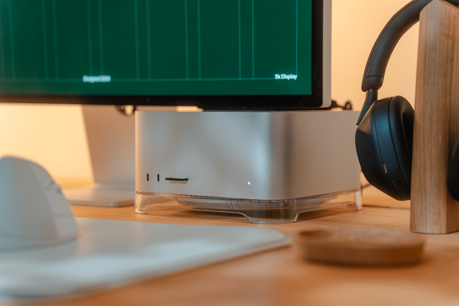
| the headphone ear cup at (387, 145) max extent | 8.9 cm |
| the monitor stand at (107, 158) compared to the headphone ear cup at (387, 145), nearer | The headphone ear cup |
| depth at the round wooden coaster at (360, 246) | 54.0 cm |
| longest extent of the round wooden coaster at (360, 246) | 9.5 cm |
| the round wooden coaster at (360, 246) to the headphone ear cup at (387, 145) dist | 13.1 cm |
